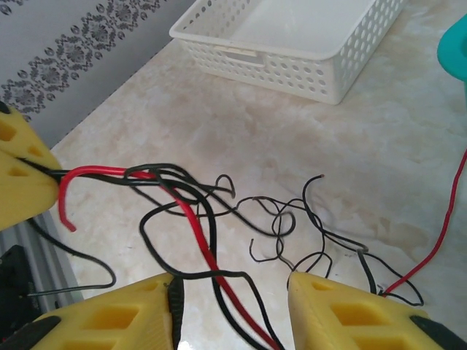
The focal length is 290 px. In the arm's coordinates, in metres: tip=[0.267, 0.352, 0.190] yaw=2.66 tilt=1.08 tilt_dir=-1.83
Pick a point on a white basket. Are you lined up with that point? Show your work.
White basket: at (325, 30)
Where the gripper would land if lowered straight down: (316, 334)
Offset right in the picture ≈ 0.073 m
Offset up in the picture ≈ 0.369 m
Picture right, in the arm's axes = (cos(yaw), sin(yaw)) = (cos(2.66), sin(2.66)) = (-0.886, 0.463)
Picture up, in the arm's axes = (-sin(yaw), cos(yaw)) = (-0.463, -0.886)
Move = offset right × picture right + offset up × picture up = 0.073 × (-0.886, 0.463) + 0.369 × (-0.463, -0.886) = (-0.236, -0.293) m
Target = tip + move = (0.267, 0.352) + (-0.236, -0.293) = (0.031, 0.059) m
Distance to move = √((-0.236)² + (-0.293)²) = 0.376 m
Lined up (within 0.02 m)? 0.376 ≥ 0.02, so no
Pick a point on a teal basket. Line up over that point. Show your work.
Teal basket: at (453, 44)
Where the gripper would land if lowered straight down: (316, 334)
Offset right in the picture ≈ 0.134 m
Offset up in the picture ≈ 0.159 m
Picture right, in the arm's axes = (cos(yaw), sin(yaw)) = (cos(2.66), sin(2.66)) = (-0.886, 0.463)
Picture up, in the arm's axes = (-sin(yaw), cos(yaw)) = (-0.463, -0.886)
Move = offset right × picture right + offset up × picture up = 0.134 × (-0.886, 0.463) + 0.159 × (-0.463, -0.886) = (-0.192, -0.079) m
Target = tip + move = (0.267, 0.352) + (-0.192, -0.079) = (0.075, 0.273) m
Distance to move = √((-0.192)² + (-0.079)²) = 0.208 m
Already lined up (within 0.02 m)? 0.208 ≥ 0.02, so no
